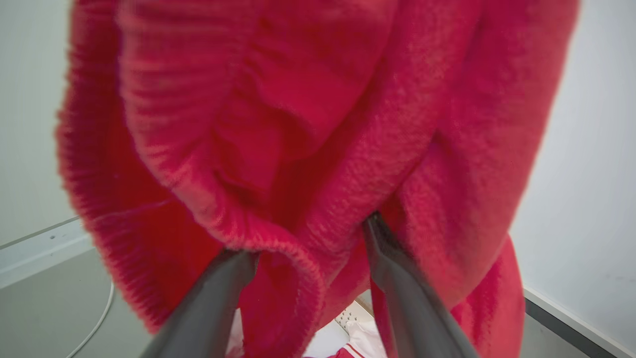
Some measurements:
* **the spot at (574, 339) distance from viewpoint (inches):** 19.3
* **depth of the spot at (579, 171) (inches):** 16.4
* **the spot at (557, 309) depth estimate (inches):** 20.7
